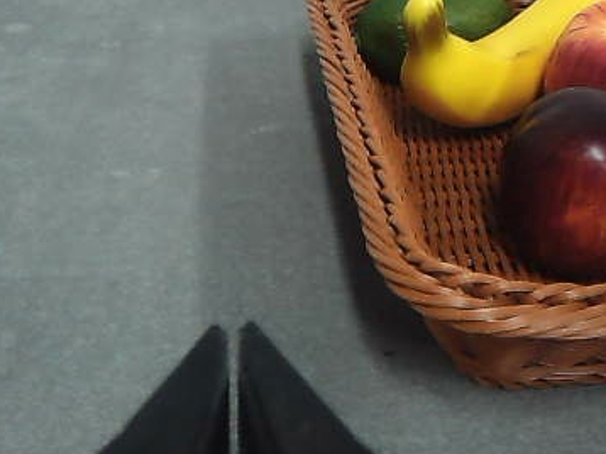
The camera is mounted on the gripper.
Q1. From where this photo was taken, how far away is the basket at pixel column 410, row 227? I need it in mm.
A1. 241 mm.

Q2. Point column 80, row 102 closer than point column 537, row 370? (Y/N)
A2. N.

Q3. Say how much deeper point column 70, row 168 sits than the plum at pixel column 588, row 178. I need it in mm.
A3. 102 mm.

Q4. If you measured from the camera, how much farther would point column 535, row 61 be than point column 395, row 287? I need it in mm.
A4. 137 mm.

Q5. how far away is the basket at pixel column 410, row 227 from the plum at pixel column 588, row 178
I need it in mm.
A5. 69 mm.

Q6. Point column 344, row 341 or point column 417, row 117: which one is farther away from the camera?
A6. Point column 417, row 117.

